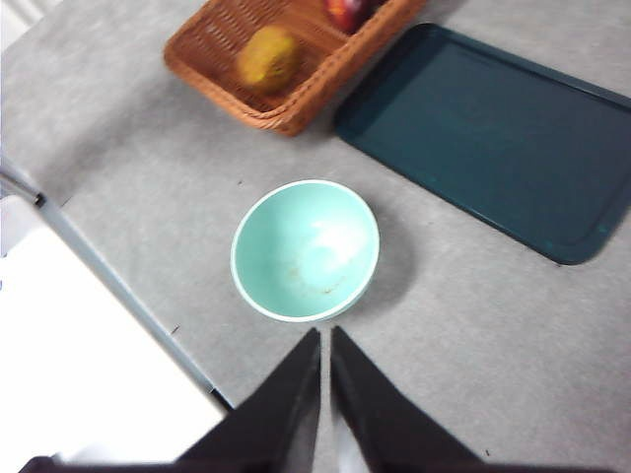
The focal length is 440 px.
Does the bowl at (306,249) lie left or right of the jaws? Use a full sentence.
To bring the tool in line with the bowl at (306,249), nudge it left.
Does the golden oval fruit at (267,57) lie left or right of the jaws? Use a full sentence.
To bring the tool in line with the golden oval fruit at (267,57), nudge it left.
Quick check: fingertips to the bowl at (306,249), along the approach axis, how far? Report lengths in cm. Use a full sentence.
Projected onto the approach axis, the distance from the fingertips to the bowl at (306,249) comes to 26.7 cm.
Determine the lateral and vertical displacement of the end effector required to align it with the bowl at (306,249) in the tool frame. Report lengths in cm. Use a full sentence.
The alignment correction needed for the bowl at (306,249) in the end effector's frame is 1.6 cm left and 8.6 cm down.
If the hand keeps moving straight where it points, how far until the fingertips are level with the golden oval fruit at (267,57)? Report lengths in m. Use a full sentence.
The approach-axis offset between the TCP and the golden oval fruit at (267,57) is 0.368 m.
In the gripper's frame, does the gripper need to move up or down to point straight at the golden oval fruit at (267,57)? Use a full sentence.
To aim directly at the golden oval fruit at (267,57), the end effector must shift, in its own frame, up.
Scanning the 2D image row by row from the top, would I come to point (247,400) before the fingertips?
No.
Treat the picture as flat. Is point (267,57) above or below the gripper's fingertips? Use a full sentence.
Point (267,57) appears above the gripper's fingertips in the picture.
